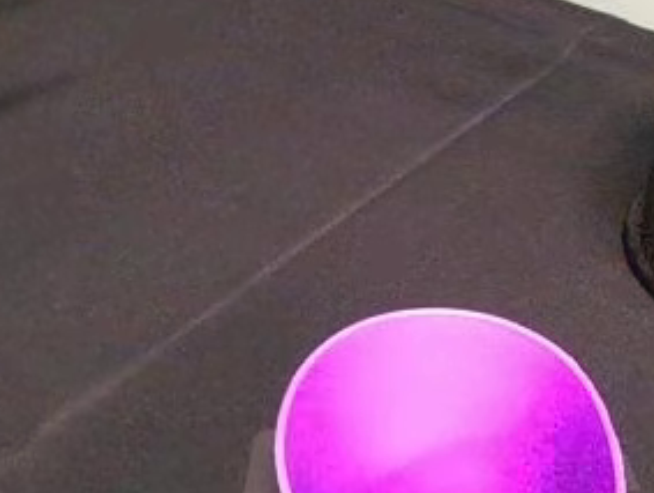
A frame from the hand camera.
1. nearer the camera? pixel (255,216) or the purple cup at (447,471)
The nearer one is the purple cup at (447,471).
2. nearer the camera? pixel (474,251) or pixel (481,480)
The nearer one is pixel (481,480).
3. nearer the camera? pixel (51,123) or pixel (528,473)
The nearer one is pixel (528,473).
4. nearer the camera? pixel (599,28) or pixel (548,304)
The nearer one is pixel (548,304).
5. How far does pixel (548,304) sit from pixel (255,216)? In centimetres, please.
Looks like 10.8 cm.
